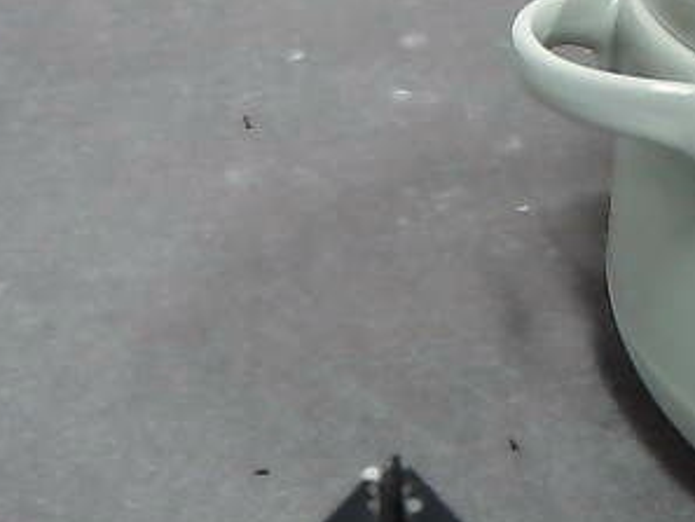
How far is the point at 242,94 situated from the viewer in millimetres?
546

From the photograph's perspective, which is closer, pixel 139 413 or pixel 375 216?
pixel 139 413

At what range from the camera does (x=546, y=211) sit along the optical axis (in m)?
0.41

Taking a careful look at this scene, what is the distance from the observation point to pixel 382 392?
332 mm

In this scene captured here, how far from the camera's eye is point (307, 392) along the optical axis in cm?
33.6

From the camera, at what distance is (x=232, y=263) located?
15.99 inches

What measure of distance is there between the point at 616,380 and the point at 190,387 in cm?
13.5

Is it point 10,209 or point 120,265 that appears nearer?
point 120,265

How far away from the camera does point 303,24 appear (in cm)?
62.6

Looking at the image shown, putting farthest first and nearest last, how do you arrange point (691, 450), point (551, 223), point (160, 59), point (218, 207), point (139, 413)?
1. point (160, 59)
2. point (218, 207)
3. point (551, 223)
4. point (139, 413)
5. point (691, 450)

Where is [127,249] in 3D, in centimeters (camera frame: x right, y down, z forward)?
(-8.7, -0.4, 42.3)

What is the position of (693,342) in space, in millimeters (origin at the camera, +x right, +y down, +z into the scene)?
(84, 20, 255)

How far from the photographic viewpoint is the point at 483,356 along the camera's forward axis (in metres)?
0.34

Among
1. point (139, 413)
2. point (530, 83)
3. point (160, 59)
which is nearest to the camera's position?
point (530, 83)

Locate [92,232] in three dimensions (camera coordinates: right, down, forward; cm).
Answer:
(-10.3, -1.1, 43.7)

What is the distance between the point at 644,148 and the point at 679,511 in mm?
96

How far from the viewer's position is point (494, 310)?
36.2 centimetres

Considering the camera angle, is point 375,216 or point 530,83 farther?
point 375,216

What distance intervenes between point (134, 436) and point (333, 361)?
67 mm

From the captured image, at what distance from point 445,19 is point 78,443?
36.6 cm

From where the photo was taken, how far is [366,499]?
0.384 ft

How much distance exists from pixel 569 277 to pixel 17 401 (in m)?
0.19

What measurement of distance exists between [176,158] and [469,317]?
0.620ft
